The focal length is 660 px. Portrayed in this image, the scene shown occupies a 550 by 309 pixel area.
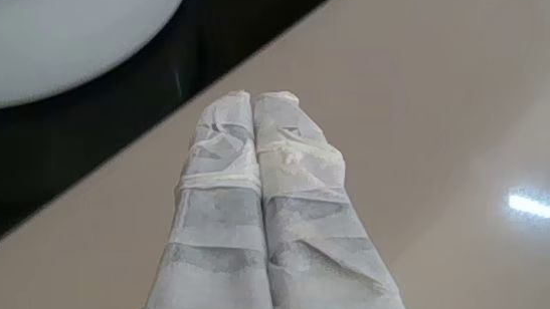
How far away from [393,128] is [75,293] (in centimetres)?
23.8

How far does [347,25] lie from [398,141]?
0.374 ft

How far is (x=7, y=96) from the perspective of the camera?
1.332ft

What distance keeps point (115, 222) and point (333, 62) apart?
20.5 centimetres

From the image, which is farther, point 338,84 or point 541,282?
point 338,84

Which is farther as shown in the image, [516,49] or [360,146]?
[516,49]

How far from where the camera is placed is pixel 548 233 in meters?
0.422

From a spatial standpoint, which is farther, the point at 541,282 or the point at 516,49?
the point at 516,49

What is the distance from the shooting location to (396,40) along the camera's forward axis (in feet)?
1.677

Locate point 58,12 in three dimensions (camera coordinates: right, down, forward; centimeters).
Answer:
(-12.7, -8.4, 37.1)

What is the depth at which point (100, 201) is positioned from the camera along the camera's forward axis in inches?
15.34

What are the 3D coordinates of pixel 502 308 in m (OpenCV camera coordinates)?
(0.127, 0.088, 0.387)

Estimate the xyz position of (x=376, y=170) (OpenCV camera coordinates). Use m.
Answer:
(0.064, 0.010, 0.433)

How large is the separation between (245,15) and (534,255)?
0.262 m

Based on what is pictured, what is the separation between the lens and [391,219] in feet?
1.352

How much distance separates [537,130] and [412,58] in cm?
10.0

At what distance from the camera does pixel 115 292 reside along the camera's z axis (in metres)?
0.356

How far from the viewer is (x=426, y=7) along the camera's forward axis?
53.6cm

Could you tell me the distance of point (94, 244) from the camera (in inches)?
14.65

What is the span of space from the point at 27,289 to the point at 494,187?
0.296m

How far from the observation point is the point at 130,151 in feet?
1.356
